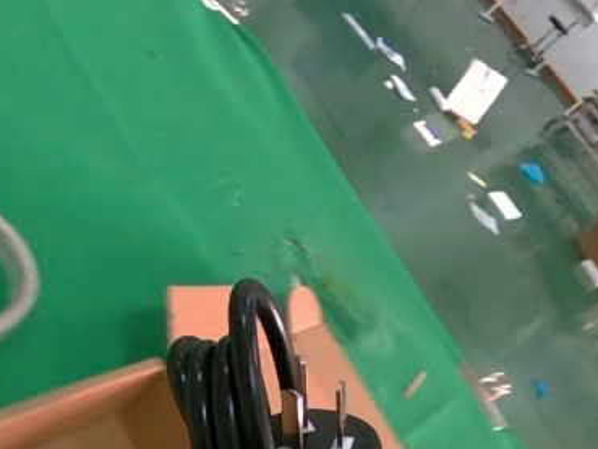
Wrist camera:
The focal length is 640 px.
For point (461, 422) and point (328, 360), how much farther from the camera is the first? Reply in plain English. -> Roughly 0.081 meters farther from the camera.
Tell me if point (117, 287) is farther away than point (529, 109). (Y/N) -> N
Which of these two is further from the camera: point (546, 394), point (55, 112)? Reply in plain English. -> The more distant is point (546, 394).
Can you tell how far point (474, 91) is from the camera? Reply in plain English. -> 3.622 meters, roughly.
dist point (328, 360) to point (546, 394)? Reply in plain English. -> Close to 2.431 meters.
